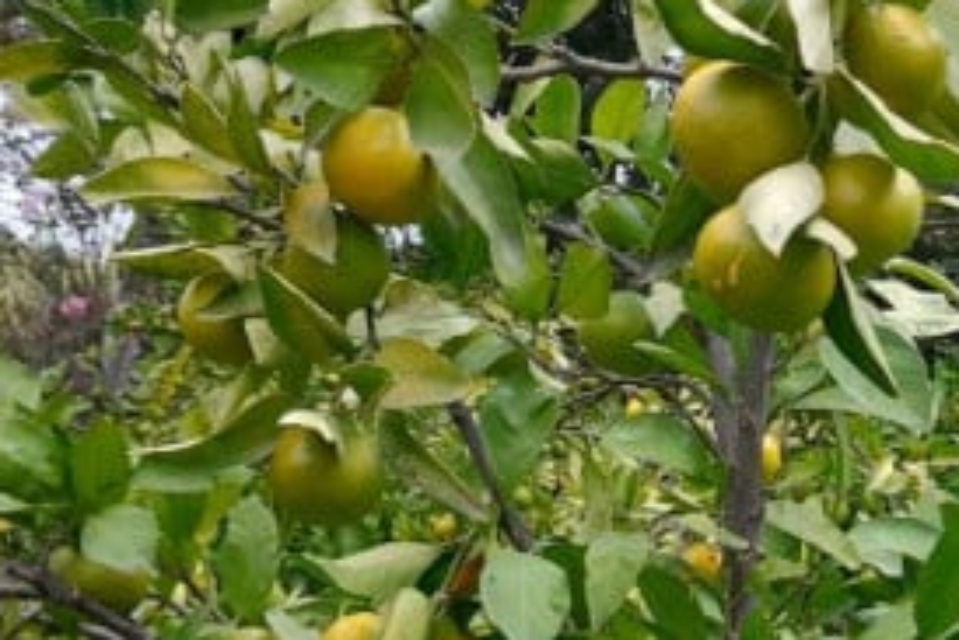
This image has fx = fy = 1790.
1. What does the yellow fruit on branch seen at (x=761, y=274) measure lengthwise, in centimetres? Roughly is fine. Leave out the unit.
6
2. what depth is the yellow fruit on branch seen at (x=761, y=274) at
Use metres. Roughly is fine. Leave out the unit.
0.78
